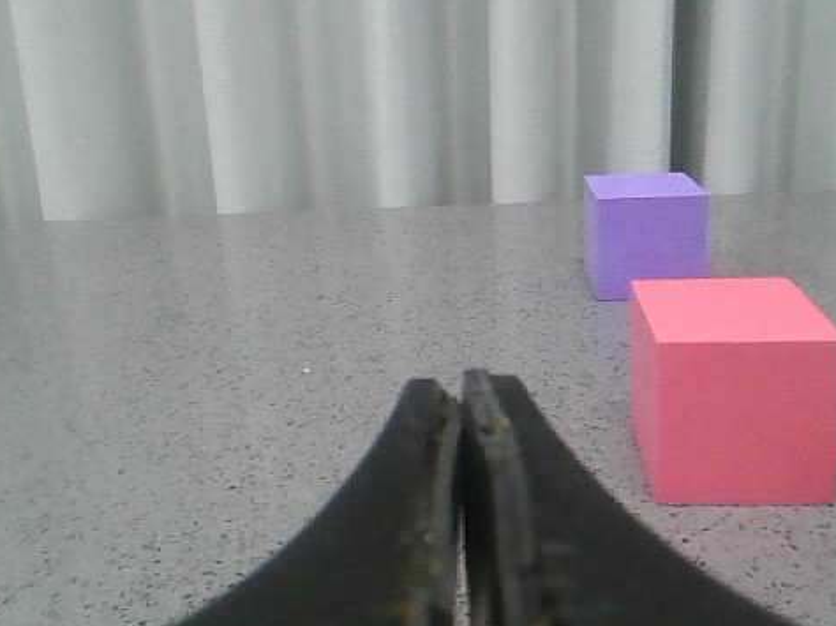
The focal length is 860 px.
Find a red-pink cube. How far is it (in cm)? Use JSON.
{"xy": [736, 360], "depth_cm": 28.0}
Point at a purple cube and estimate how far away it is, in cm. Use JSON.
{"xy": [646, 219], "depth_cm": 47.3}
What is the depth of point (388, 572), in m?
0.071
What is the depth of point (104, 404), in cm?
38.8
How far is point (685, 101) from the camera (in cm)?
72.6
